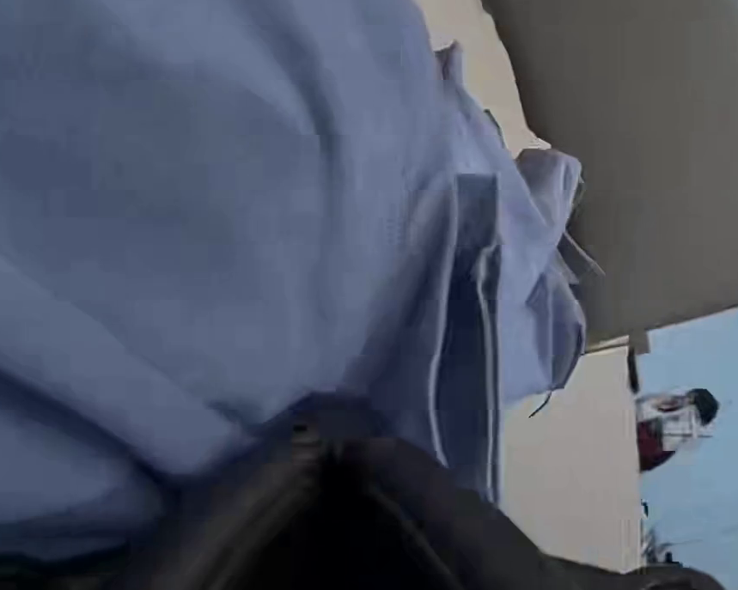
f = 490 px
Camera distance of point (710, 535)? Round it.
The depth of point (710, 535) is 267 centimeters.
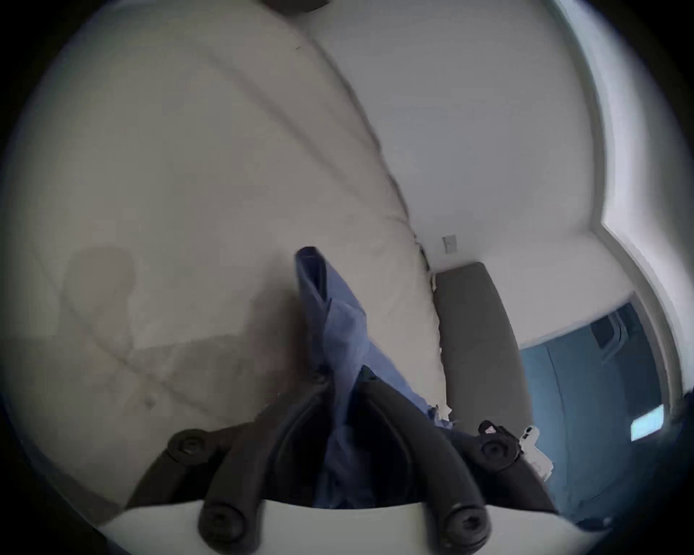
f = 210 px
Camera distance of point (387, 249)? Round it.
The depth of point (387, 249) is 49 centimeters.
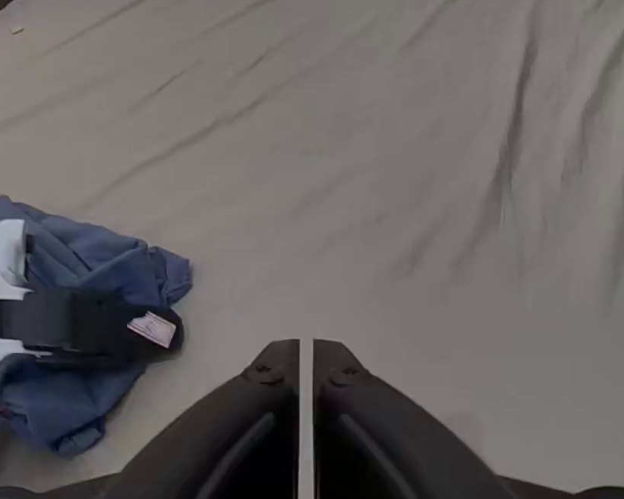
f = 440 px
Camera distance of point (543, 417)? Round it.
The depth of point (543, 417) is 24 centimeters.
